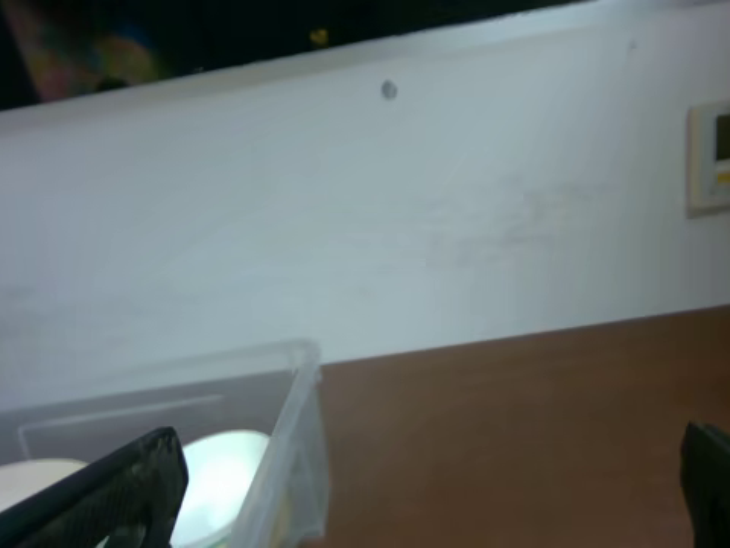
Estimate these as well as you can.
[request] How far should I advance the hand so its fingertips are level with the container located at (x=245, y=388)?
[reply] Around 0.281 meters
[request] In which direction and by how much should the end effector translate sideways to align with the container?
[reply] 0.158 meters to the left
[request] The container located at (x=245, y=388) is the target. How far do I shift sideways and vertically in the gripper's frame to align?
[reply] 0.158 meters to the left, 0.204 meters down
